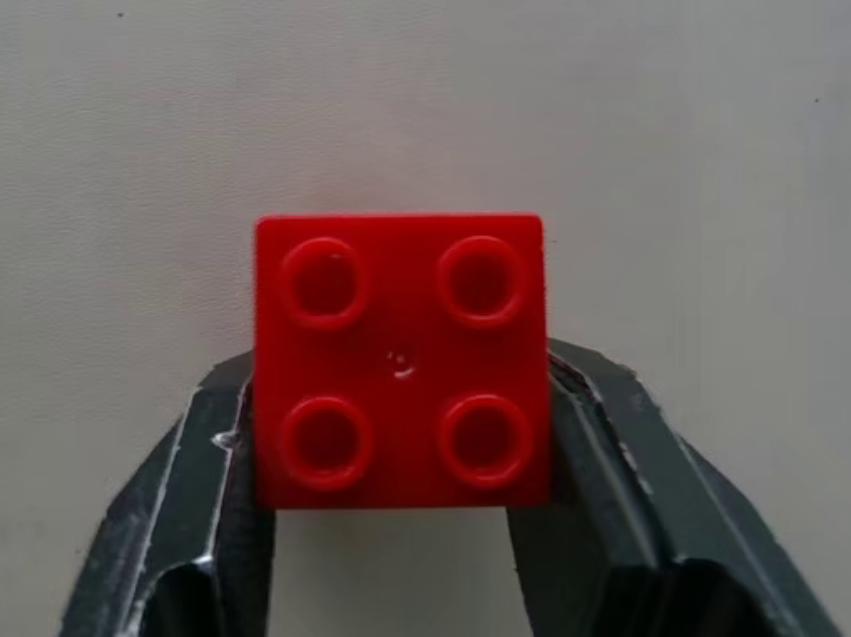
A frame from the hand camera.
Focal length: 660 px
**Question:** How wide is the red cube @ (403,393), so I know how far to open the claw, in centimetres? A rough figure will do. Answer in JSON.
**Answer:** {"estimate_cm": 3}

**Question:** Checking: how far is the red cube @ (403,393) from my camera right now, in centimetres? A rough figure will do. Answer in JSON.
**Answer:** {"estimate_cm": 7}

